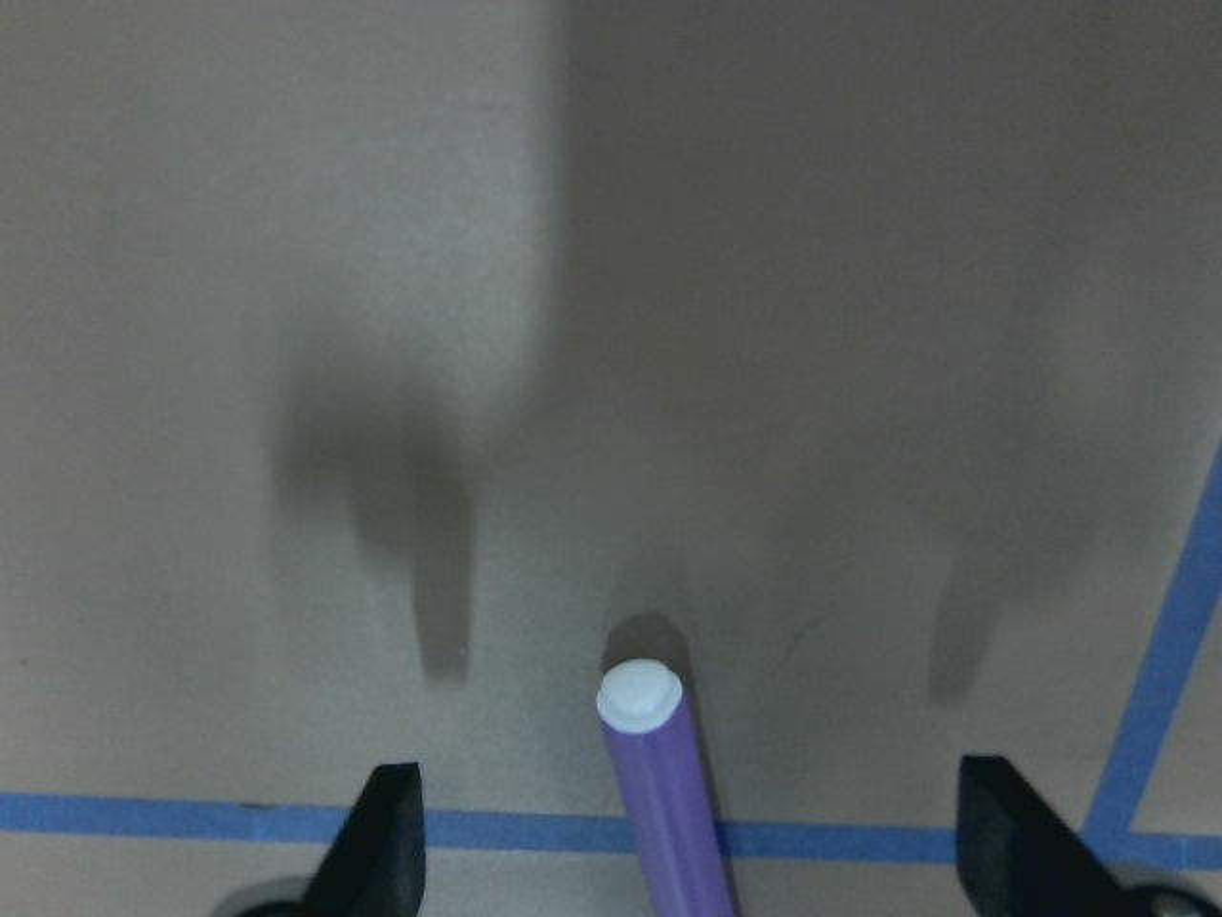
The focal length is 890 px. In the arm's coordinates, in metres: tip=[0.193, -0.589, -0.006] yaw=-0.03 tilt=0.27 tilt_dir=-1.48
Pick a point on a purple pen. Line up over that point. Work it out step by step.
Purple pen: at (642, 705)
Spot straight below the gripper: (684, 776)
Gap right in the picture: about -0.008 m
Gap up in the picture: about 0.017 m
Picture right, in the arm's axes = (cos(yaw), sin(yaw)) = (cos(-0.03), sin(-0.03)) = (1.000, -0.030)
Picture up, in the arm's axes = (-sin(yaw), cos(yaw)) = (0.030, 1.000)
Move = gap right * picture right + gap up * picture up = -0.008 * (1.000, -0.030) + 0.017 * (0.030, 1.000) = (-0.007, 0.017) m
Goal = tip + move = (0.193, -0.589) + (-0.007, 0.017) = (0.186, -0.572) m
Length of the move = sqrt((-0.007)^2 + 0.017^2) = 0.018 m
Lined up before the move (within 0.02 m)? 0.018 < 0.02, so yes
